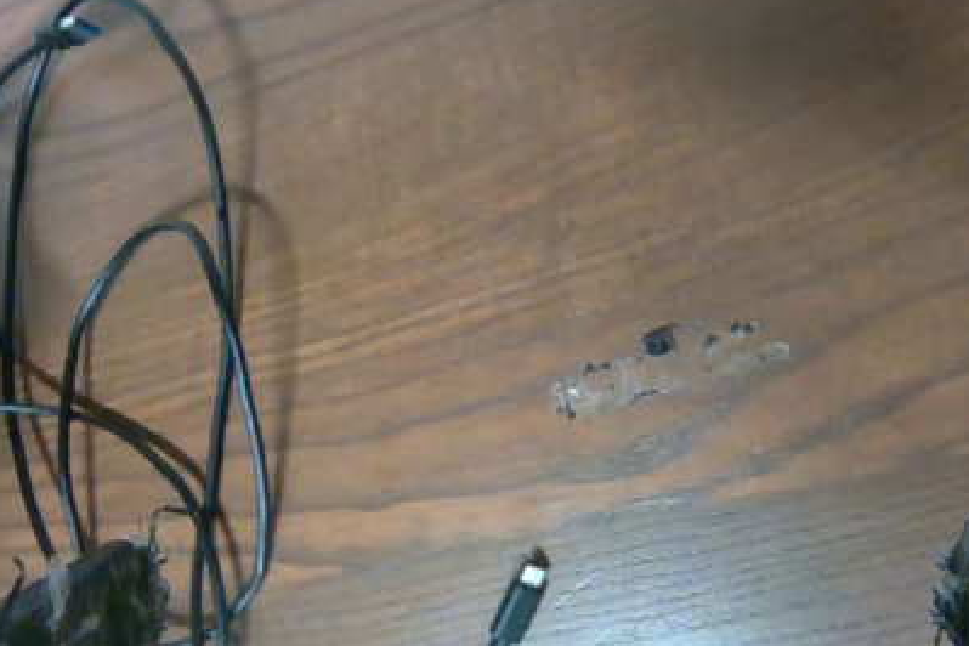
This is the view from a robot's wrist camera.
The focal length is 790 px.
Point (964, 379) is 0.00 meters above the tabletop.
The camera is 0.26 meters above the tabletop.
